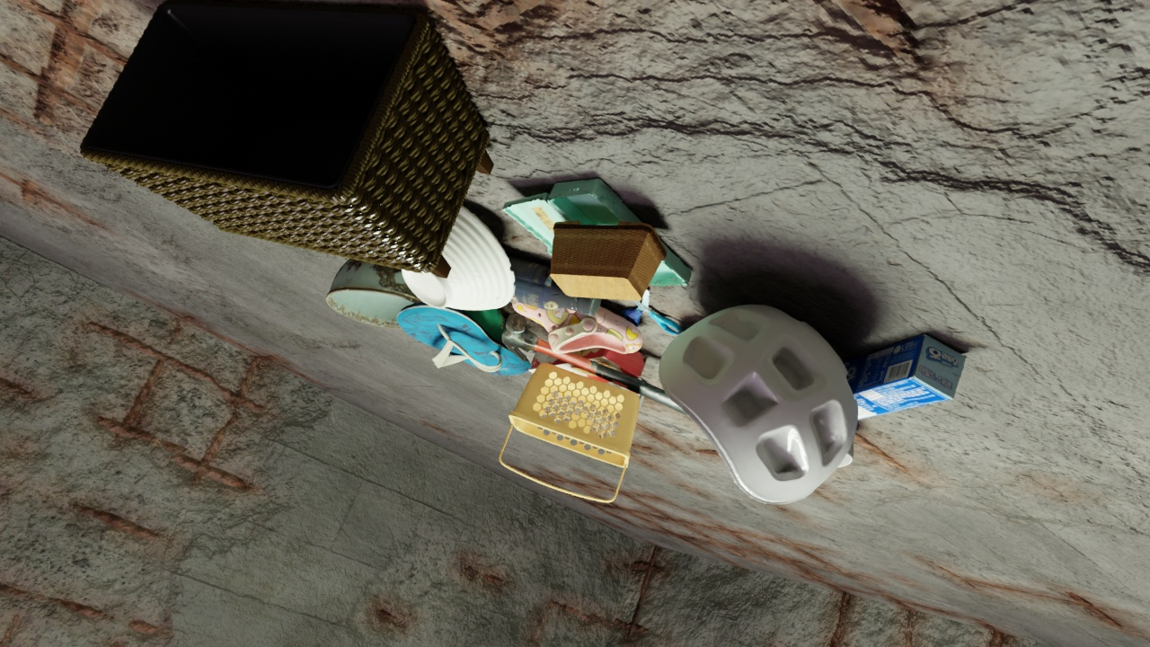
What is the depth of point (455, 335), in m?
1.21
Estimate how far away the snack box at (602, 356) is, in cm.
135.4
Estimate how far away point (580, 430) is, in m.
1.17
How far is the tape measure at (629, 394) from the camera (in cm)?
137.2
